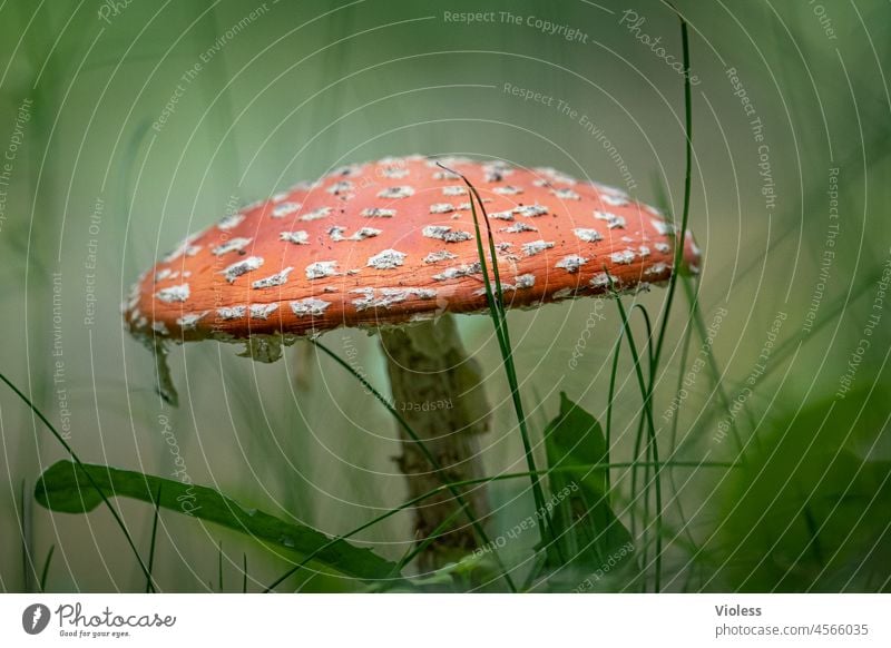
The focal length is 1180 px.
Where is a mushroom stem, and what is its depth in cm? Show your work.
Pixel: (441, 430)
Edge pixels: (428, 323), (452, 559)
Size in pixels = sqrt((452 - 428)^2 + (559 - 323)^2) = 237 px
True size: about 5.8 cm
Depth = focal length * true size / size in pixels = 1180 * 5.8 / 237 = 28.9 cm
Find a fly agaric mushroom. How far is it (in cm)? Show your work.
Pixel: (405, 285)
Edge pixels: (125, 312), (695, 258)
Size in pixels = sqrt((695 - 125)^2 + (312 - 258)^2) = 573 px
True size: about 12.4 cm
Depth = focal length * true size / size in pixels = 1180 * 12.4 / 573 = 25.5 cm
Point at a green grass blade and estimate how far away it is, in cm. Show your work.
Pixel: (506, 349)
Edge pixels: (462, 175), (556, 549)
Size in pixels = sqrt((556 - 462)^2 + (549 - 175)^2) = 386 px
True size: about 8.5 cm
Depth = focal length * true size / size in pixels = 1180 * 8.5 / 386 = 26.0 cm
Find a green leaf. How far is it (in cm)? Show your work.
Pixel: (205, 508)
Edge pixels: (45, 474), (392, 565)
Size in pixels = sqrt((392 - 45)^2 + (565 - 474)^2) = 359 px
True size: about 7.8 cm
Depth = focal length * true size / size in pixels = 1180 * 7.8 / 359 = 25.6 cm
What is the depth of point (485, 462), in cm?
29.7
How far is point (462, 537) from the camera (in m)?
0.28
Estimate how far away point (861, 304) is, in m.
0.27
